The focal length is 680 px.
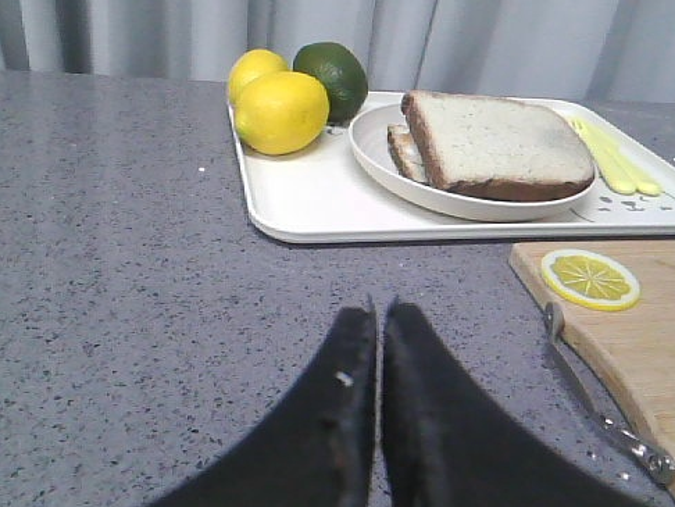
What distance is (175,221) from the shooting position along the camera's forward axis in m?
0.444

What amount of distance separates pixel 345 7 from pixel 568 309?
1.358 feet

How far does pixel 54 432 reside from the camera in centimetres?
29.7

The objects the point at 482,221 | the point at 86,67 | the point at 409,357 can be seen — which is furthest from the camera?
the point at 86,67

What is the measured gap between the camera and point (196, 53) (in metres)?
0.676

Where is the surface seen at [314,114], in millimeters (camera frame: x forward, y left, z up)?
(523, 18, 108)

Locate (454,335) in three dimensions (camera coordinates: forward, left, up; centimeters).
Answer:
(37.4, -6.4, -4.5)

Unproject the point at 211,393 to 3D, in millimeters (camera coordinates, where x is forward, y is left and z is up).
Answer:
(322, 57, -63)

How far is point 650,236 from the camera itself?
49.3 centimetres

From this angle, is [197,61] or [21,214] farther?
[197,61]

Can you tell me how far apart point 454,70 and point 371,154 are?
256 mm

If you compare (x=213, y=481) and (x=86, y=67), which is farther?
(x=86, y=67)

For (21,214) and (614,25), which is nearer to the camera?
(21,214)

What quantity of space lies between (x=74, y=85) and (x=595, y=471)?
1.749 ft

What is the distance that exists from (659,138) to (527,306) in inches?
14.98

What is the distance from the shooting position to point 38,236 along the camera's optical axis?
41.6 centimetres

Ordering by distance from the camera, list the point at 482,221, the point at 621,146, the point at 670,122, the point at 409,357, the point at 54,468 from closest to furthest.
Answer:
the point at 409,357
the point at 54,468
the point at 482,221
the point at 621,146
the point at 670,122

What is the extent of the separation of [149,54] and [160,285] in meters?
0.381

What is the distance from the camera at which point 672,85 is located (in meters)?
0.834

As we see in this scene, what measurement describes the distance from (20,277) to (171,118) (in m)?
0.237

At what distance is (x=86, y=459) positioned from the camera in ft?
0.943

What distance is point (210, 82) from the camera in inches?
26.33

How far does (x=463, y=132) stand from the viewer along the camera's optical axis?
1.618 ft
